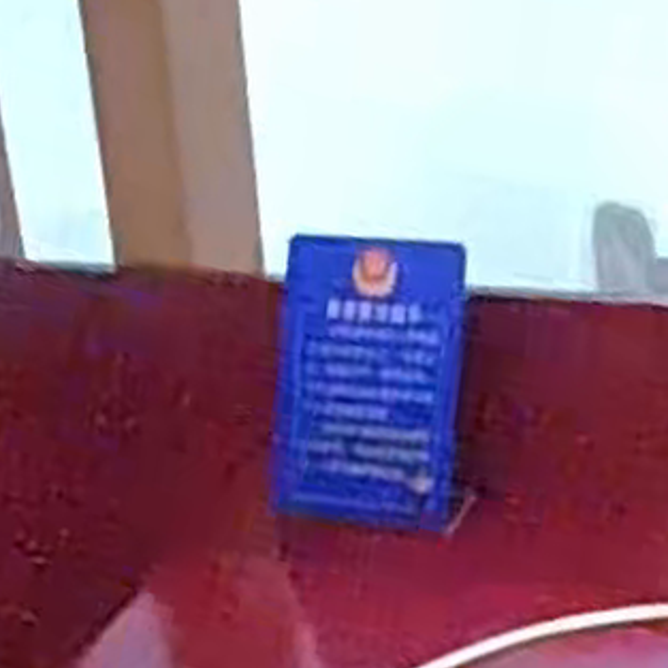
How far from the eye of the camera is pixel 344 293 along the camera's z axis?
2.805 feet

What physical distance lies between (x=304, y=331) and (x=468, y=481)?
4.72 inches

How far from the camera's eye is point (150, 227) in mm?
959

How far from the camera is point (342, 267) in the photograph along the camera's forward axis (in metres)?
0.856

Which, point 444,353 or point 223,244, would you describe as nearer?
point 444,353

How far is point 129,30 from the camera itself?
2.992 ft

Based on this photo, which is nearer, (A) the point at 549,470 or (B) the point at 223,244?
(A) the point at 549,470

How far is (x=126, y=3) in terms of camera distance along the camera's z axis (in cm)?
90.6

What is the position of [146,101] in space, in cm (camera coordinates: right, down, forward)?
(-10.5, -13.0, 93.1)

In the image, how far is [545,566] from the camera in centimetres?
87.3

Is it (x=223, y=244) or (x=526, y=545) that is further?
(x=223, y=244)

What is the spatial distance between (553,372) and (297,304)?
0.143 meters

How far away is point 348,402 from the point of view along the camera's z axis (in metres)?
0.856

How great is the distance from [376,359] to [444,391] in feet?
0.131

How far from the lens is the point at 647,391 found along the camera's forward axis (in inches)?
34.42

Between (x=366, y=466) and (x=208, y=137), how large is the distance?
0.775 feet

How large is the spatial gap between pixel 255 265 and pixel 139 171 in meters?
0.101

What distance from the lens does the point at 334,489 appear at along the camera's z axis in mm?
855

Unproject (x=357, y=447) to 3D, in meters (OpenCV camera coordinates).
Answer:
(0.012, 0.060, 0.854)

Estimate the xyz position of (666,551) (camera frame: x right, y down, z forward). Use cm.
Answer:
(18.6, 12.1, 88.4)

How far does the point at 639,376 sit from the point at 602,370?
0.068 feet
